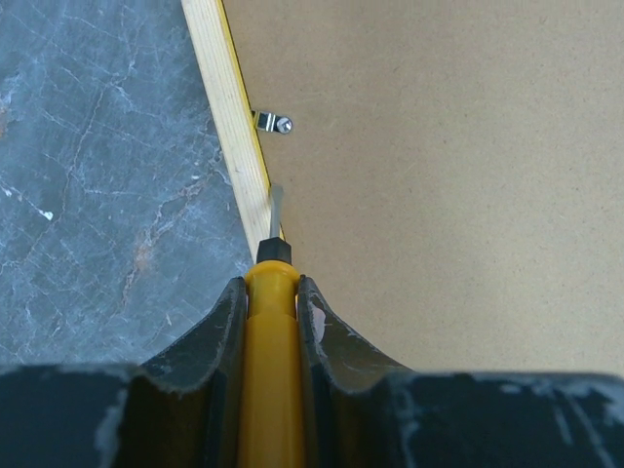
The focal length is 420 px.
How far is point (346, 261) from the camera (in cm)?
20.0
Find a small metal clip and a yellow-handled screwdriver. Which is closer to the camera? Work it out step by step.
Small metal clip: pixel (270, 122), depth ≈ 18.9 cm
Yellow-handled screwdriver: pixel (270, 438), depth ≈ 8.6 cm
Comparison: 8.6 < 18.9
Answer: yellow-handled screwdriver
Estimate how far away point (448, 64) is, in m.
0.176
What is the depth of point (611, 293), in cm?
18.7
